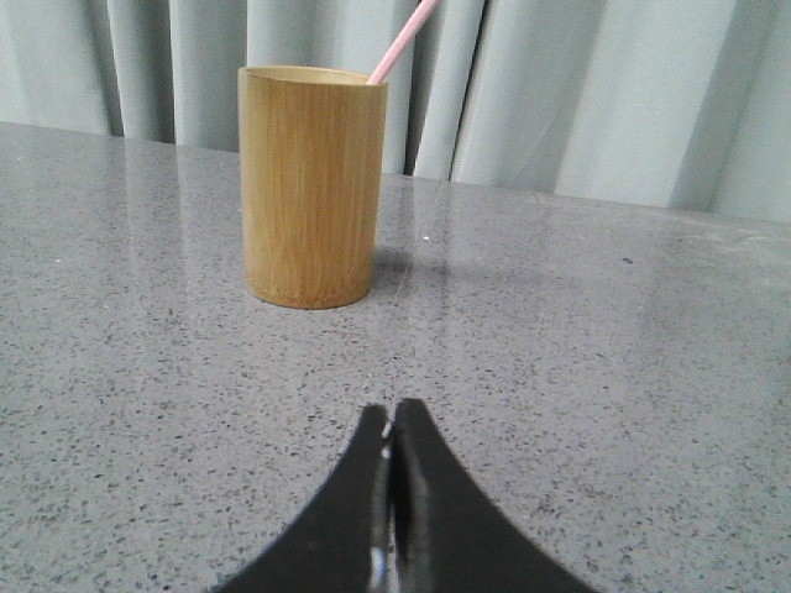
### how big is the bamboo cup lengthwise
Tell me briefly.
The overall length of the bamboo cup works out to 14.5 centimetres.

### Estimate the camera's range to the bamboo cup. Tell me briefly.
Along the camera's viewing axis, the bamboo cup is 32.2 centimetres out.

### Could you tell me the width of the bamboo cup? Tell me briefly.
The span of the bamboo cup from edge to edge is 7.6 centimetres.

